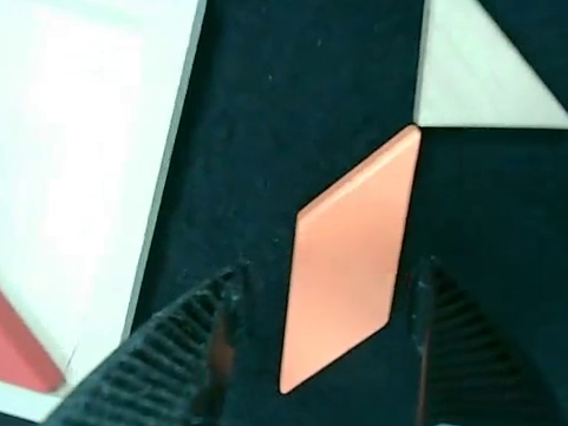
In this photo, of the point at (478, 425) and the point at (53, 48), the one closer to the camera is the point at (478, 425).
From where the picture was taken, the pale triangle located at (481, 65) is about 4.7 inches away.
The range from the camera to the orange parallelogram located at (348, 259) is 5.4 inches.
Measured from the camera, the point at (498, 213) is 5.4 inches away.
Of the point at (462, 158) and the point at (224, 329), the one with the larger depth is the point at (462, 158).
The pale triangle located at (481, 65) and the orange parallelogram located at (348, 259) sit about 2.2 inches from each other.
